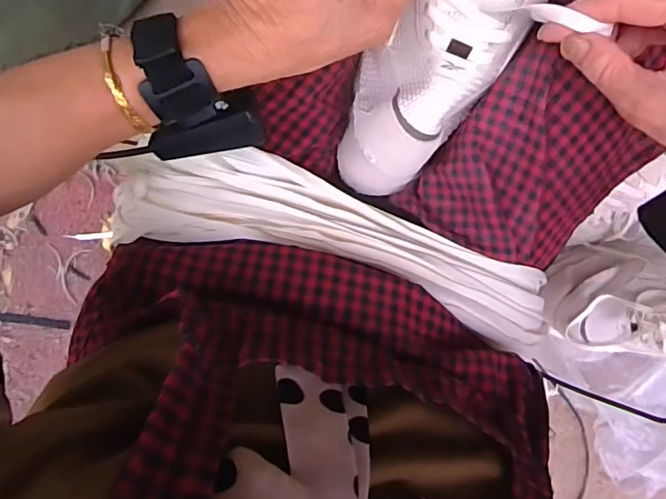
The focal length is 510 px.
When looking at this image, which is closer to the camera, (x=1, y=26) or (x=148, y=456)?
(x=148, y=456)

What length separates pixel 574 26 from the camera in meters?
0.278

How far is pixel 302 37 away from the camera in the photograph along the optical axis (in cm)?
26.7

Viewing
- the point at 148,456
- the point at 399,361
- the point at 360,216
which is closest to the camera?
the point at 148,456

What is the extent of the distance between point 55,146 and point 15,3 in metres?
0.409

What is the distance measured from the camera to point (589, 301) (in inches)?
26.47

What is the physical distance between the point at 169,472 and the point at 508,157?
30.2 cm

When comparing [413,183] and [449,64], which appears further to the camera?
[413,183]

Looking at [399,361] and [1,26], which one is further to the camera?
[1,26]

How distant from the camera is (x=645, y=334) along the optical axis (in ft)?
2.117

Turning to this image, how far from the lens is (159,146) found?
0.326 meters

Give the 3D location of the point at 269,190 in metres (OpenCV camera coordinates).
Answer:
(-0.047, -0.044, 0.372)

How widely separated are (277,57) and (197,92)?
47 mm

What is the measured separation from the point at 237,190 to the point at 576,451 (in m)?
0.744

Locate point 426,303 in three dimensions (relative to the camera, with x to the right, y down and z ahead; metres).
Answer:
(0.063, 0.036, 0.340)

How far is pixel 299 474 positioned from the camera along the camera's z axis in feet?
0.687

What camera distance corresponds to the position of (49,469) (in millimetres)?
176

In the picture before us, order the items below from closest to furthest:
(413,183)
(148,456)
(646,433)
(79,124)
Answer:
(148,456) < (79,124) < (413,183) < (646,433)

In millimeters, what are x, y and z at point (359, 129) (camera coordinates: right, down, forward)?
(19, -87, 367)

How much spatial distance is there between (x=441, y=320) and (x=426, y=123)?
13.6cm

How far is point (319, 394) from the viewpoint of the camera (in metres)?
0.254

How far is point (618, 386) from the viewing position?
77.0 cm

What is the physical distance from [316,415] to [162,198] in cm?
21.2
